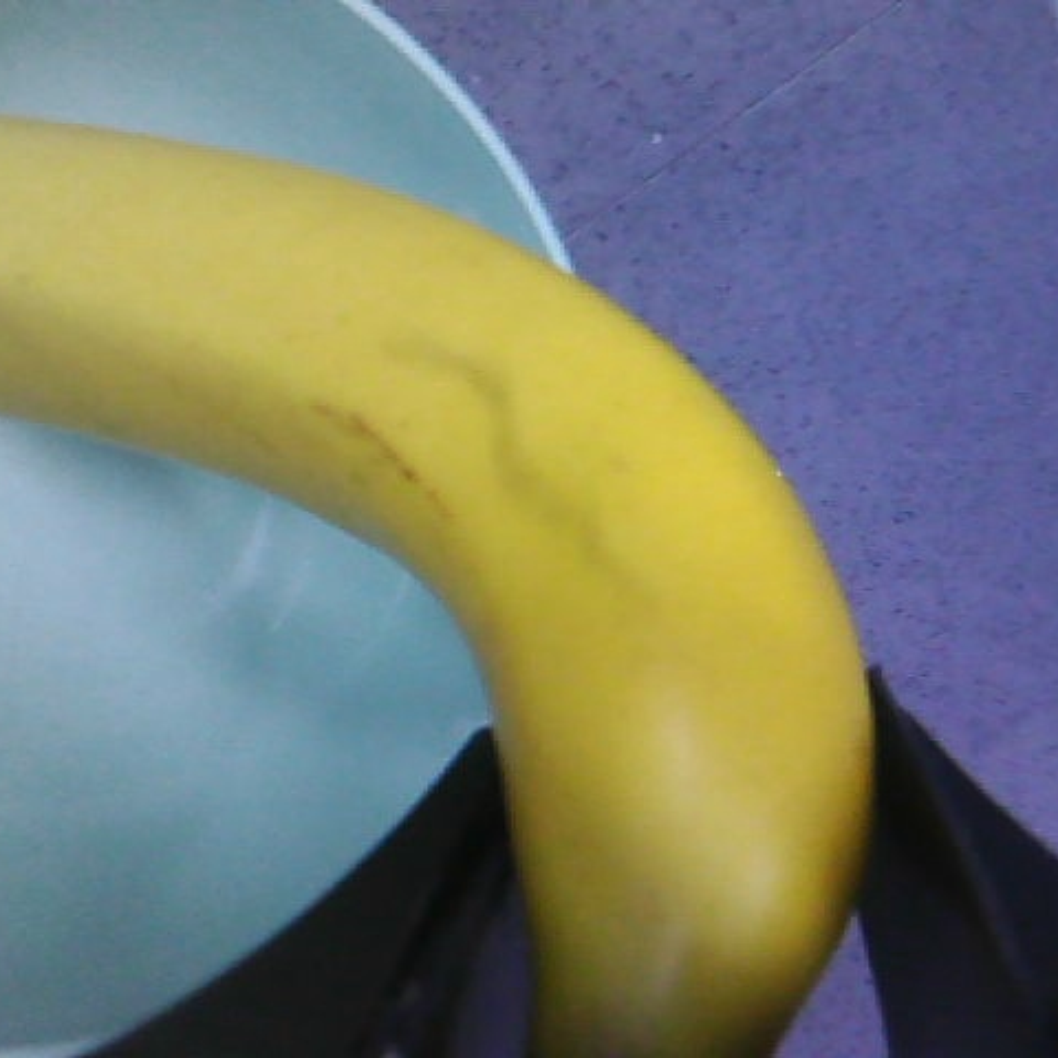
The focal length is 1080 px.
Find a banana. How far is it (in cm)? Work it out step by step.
Location: (289, 329)
Edge pixels: (115, 133), (828, 955)
Apparent size = √((828 - 115)² + (955 - 133)²) = 1088 px
Actual size ≈ 10.4 cm
Depth = focal length · actual size / apparent size = 1080 · 10.4 / 1088 = 10.3 cm
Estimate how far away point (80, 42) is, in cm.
21.6
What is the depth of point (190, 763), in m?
0.243
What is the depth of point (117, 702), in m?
0.248
